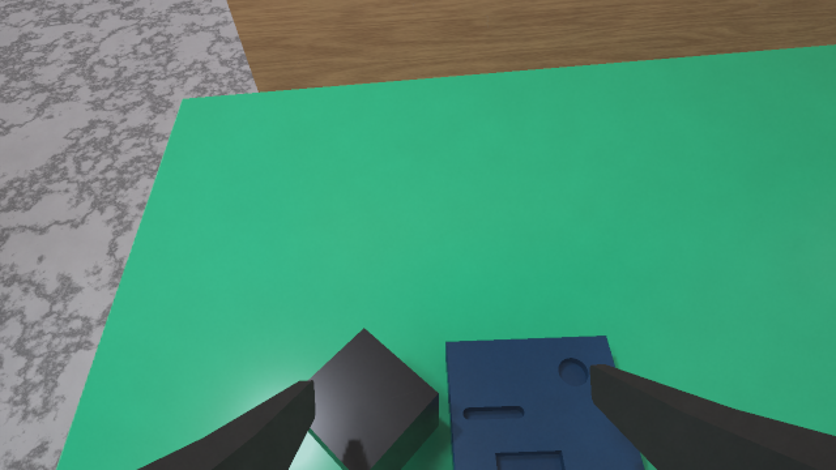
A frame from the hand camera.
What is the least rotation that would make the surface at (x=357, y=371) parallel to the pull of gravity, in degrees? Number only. 90
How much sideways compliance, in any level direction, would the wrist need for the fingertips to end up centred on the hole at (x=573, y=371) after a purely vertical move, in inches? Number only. 2.5
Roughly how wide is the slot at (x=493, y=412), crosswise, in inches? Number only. 0.2
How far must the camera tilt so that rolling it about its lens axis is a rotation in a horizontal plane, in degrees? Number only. 38
